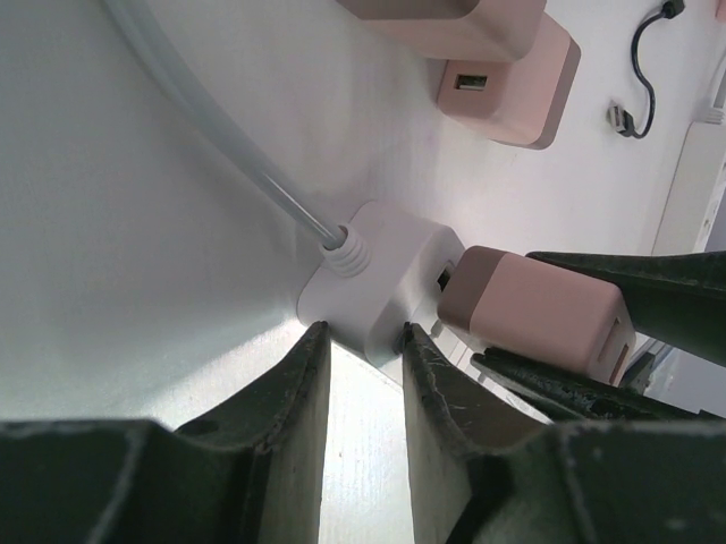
- Where would you grab the white power strip, its right or left side, to pull it in toward the middle of the image?
Options: left | right
- left
- Mirror this picture across its horizontal midline: is the pink adapter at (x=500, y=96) now right or left of centre?
Options: left | right
- right
- Trading the positions of the white power strip and the pink adapter, which of them, the pink adapter or the white power strip, moves to the right?
Options: the pink adapter | the white power strip
- the pink adapter
- To bring the camera into contact with one of the pink adapter or the white power strip, which needs more travel?
Options: the pink adapter | the white power strip
- the white power strip
